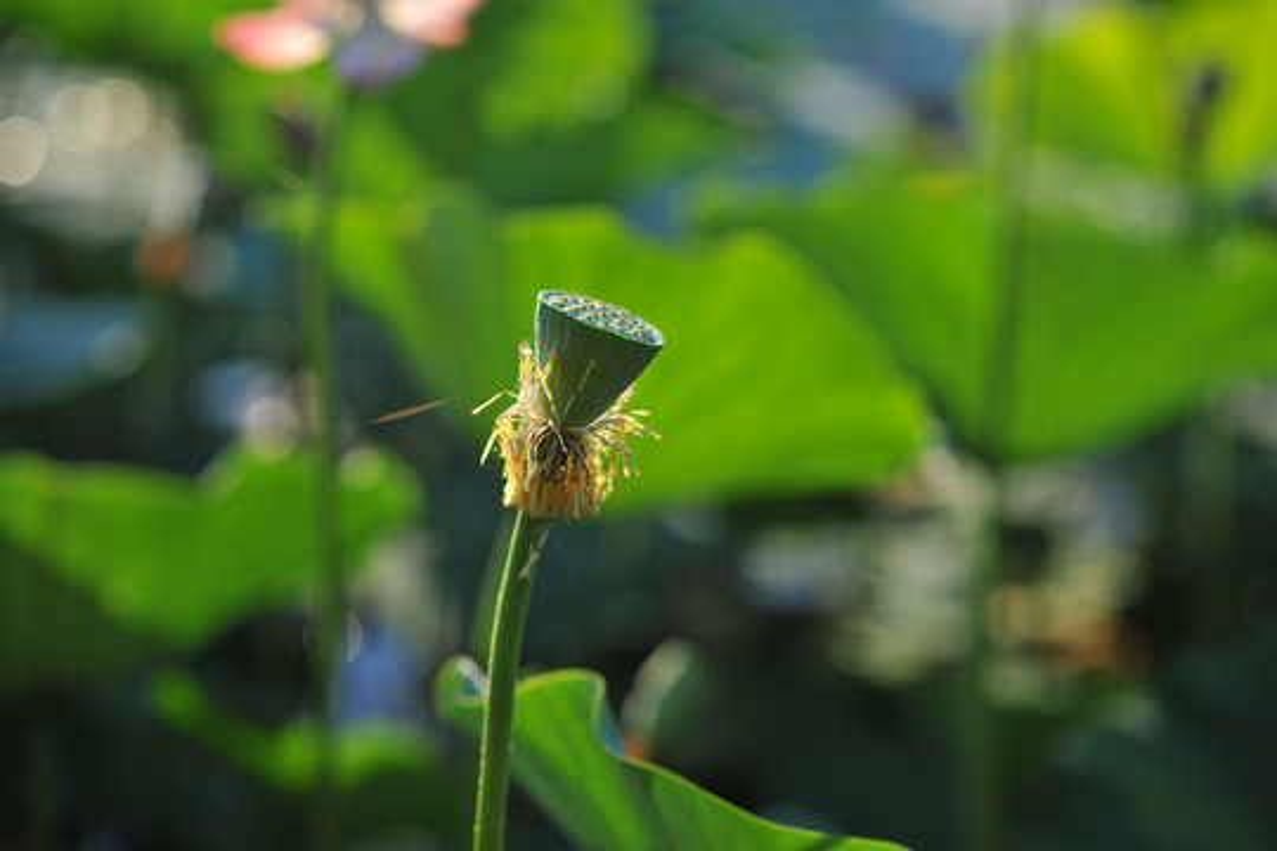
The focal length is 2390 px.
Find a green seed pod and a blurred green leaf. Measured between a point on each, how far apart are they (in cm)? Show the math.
Green seed pod: pixel (590, 355), depth ~ 80.8 cm
Blurred green leaf: pixel (710, 372), depth ~ 137.5 cm
Difference in the image plane ~ 5.8 cm
Depth difference = 137.5 - 80.8 = 56.7 cm
Total distance = sqrt(difference in the image plane**2 + depth difference**2) = sqrt(5.8**2 + 56.7**2) = 57.0 cm
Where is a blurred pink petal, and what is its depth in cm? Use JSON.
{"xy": [273, 39], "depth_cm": 114.7}
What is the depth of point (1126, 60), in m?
1.889
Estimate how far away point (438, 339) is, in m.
1.421
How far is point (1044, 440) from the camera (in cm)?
154.9
